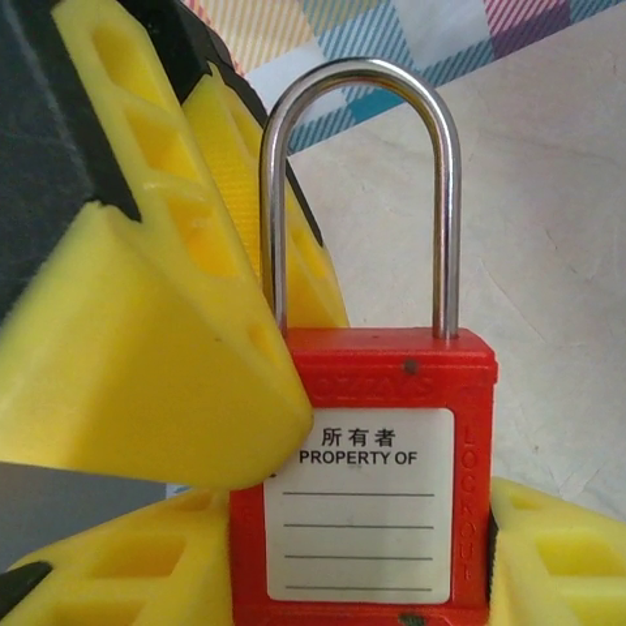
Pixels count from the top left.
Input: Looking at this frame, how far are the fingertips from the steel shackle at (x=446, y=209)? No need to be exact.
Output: around 5 cm
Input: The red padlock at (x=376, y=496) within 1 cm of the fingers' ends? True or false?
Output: false
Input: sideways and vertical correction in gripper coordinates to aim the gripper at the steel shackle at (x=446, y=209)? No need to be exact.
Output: right: 1 cm, then up: 5 cm
